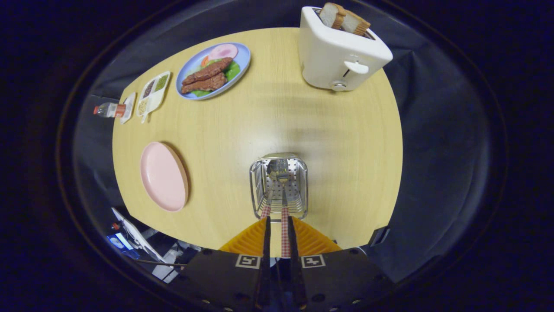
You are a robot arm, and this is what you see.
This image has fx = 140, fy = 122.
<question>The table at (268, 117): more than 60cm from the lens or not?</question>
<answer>No.</answer>
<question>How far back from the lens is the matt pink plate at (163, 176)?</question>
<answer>28.0cm.</answer>
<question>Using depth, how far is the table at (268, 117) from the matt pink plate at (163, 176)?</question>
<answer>33.8cm.</answer>
